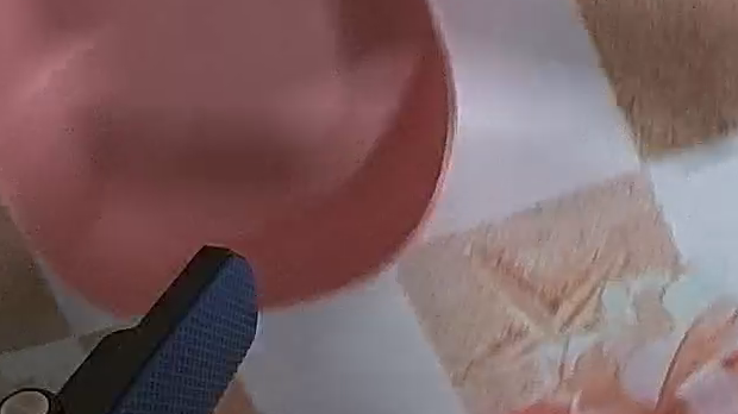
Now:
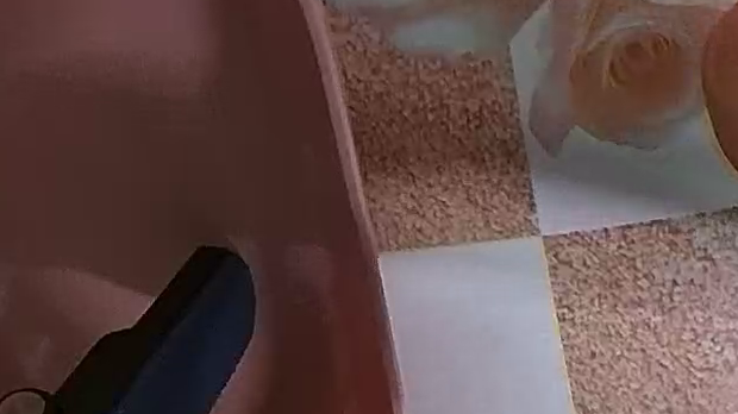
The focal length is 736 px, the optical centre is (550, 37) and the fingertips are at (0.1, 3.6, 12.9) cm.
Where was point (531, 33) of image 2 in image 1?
out of view
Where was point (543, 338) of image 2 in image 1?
out of view
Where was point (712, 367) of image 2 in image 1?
out of view
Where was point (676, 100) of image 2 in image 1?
out of view
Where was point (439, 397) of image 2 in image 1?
[485, 59]
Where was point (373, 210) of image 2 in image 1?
out of view
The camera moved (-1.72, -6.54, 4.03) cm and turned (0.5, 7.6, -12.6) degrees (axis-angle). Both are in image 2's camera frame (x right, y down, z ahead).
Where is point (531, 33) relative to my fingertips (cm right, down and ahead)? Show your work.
In image 1: out of view, so can't triangulate
Depth ≈ 11.4 cm
Right of the camera = (x - centre x) · depth / focal length = (531 - 550) · 11.4 / 736 = -0.3 cm
Down from the camera = (y - centre y) · depth / focal length = (33 - 37) · 11.4 / 736 = -0.1 cm
Offset = (right, down, depth) - fingertips = (-0.3, -0.1, 11.4) - (0.1, 3.6, 12.9) = (-0.4, -3.7, -1.5) cm
Between the fingers? no
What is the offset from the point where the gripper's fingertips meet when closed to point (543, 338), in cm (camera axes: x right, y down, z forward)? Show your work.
In image 1: out of view, so can't triangulate
Depth ≈ 11.9 cm
Right of the camera ≈ -0.1 cm
Down from the camera ≈ 5.2 cm
Offset = (right, down, depth) - fingertips = (-0.1, 5.2, 11.9) - (0.1, 3.6, 12.9) = (-0.2, 1.6, -1.0) cm
Between the fingers? maybe
